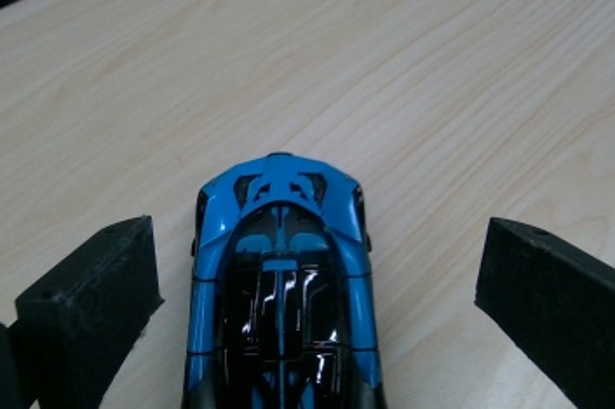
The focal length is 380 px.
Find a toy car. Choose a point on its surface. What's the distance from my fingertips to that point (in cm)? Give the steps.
Where the fingertips would meet: at (316, 234), depth ~ 11.4 cm
Toy car: at (283, 350), depth ~ 11.2 cm
Forward = object depth - fingertip depth = 11.2 - 11.4 = -0.2 cm
Right of the fingertips ~ -1.0 cm
Down from the fingertips ~ 3.5 cm
Total distance = sqrt(forward**2 + right**2 + down**2) = sqrt((-0.2)**2 + (-1.0)**2 + 3.5**2) = 3.6 cm
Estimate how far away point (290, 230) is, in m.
0.133
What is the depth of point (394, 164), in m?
0.186
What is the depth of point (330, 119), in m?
0.203
